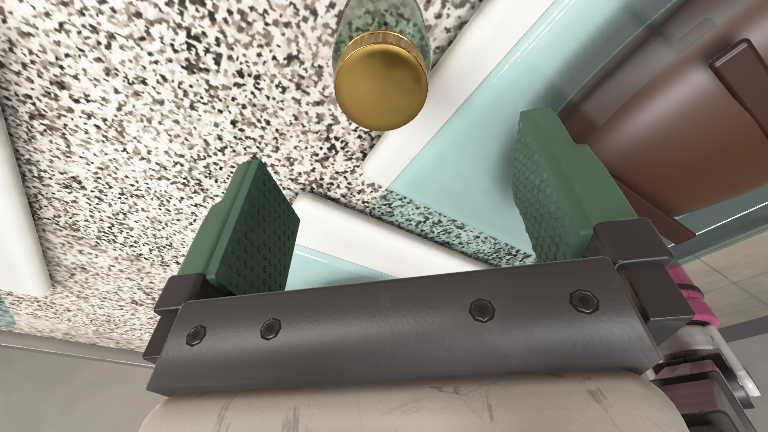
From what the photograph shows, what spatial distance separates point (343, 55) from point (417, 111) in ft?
0.18

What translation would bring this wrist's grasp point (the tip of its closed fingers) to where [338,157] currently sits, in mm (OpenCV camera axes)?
(-53, -48, 226)

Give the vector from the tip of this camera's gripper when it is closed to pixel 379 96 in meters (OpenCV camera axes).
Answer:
(-0.006, -0.055, 0.064)

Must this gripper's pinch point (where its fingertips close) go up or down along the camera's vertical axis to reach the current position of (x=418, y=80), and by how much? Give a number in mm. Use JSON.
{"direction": "up", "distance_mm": 61}

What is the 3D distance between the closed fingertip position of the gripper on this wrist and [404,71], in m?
0.08

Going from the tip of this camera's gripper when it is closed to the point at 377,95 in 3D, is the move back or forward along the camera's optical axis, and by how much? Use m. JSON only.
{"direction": "forward", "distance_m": 0.064}

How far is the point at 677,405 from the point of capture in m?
0.39

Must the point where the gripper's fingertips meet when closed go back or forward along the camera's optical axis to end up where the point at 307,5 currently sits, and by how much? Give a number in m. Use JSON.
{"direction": "forward", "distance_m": 0.115}

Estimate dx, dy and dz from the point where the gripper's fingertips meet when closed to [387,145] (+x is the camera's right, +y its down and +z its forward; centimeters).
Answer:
(0.0, -5.1, 18.2)

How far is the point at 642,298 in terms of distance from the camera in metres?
0.06

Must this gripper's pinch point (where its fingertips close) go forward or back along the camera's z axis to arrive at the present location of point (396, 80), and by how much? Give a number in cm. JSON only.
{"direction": "forward", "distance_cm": 5.7}

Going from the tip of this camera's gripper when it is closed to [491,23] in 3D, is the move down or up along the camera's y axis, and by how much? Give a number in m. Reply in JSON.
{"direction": "up", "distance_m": 0.120}

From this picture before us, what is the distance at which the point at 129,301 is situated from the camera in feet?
2.05

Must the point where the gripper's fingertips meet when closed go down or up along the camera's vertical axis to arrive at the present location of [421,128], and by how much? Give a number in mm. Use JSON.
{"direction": "up", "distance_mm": 62}

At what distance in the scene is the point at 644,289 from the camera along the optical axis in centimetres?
6.4

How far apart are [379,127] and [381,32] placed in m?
0.05

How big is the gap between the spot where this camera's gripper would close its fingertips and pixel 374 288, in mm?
70

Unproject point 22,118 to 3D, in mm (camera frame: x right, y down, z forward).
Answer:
(-358, -97, 320)

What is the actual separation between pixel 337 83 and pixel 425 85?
0.05 metres

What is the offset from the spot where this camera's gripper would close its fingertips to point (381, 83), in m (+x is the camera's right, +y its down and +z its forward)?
(-0.005, -0.060, 0.058)
